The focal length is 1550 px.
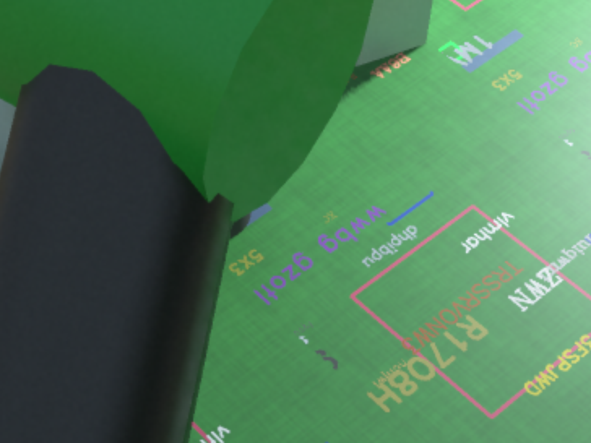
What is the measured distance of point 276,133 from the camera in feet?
1.753

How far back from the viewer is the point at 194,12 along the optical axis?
482mm

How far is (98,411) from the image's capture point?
0.483 m

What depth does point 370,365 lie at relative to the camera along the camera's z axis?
1.014 m

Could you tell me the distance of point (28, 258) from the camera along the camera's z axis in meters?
0.492

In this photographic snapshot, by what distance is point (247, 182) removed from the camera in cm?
53.2
